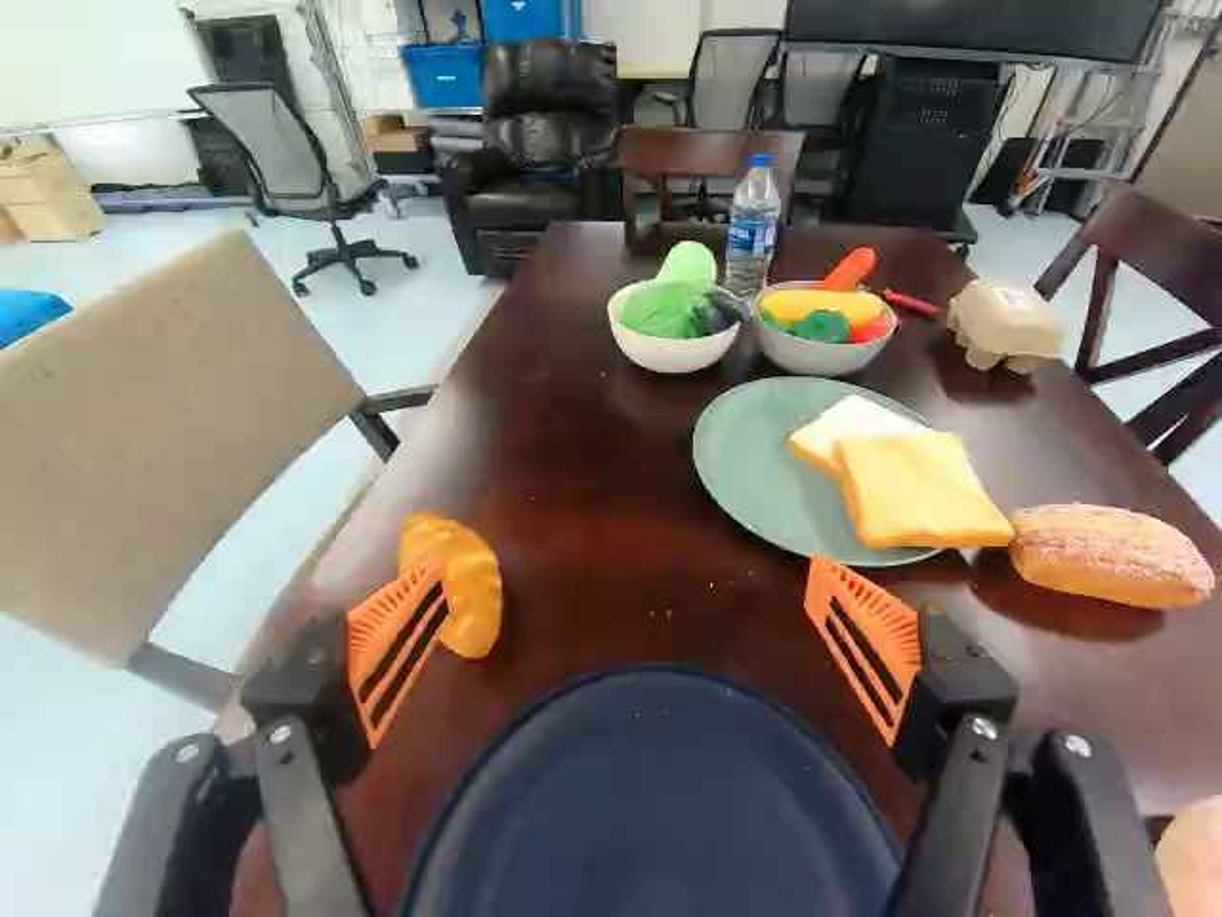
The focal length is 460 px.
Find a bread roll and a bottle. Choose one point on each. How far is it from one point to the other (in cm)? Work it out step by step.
Bread roll: pixel (1106, 554), depth ≈ 31.8 cm
Bottle: pixel (753, 228), depth ≈ 58.1 cm
Offset in the image plane ≈ 41.3 cm
Depth offset = 58.1 − 31.8 = 26.3 cm
Straight-line distance = √(offset in the image plane² + depth offset²) = √(41.3² + 26.3²) = 49.0 cm
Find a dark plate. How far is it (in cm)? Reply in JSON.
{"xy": [648, 820], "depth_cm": 24.9}
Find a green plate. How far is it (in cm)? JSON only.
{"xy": [757, 459], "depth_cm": 45.0}
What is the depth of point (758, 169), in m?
0.56
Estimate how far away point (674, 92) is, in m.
3.01
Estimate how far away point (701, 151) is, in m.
0.94
